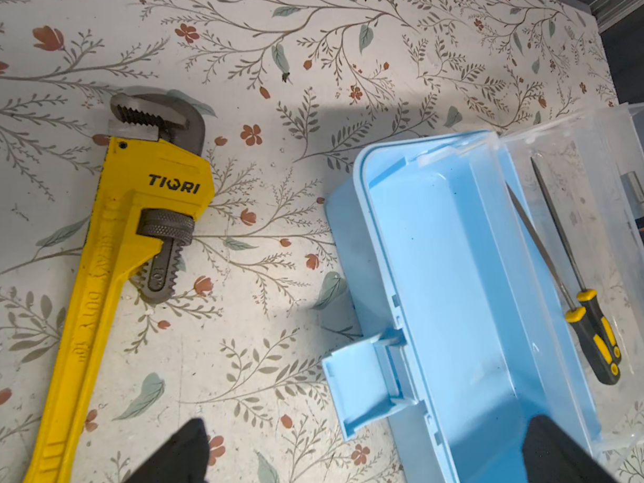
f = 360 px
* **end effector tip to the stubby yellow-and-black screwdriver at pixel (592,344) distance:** 25.9 centimetres
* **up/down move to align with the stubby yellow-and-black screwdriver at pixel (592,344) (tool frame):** down 11.0 centimetres
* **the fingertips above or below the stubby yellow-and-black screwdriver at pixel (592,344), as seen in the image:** below
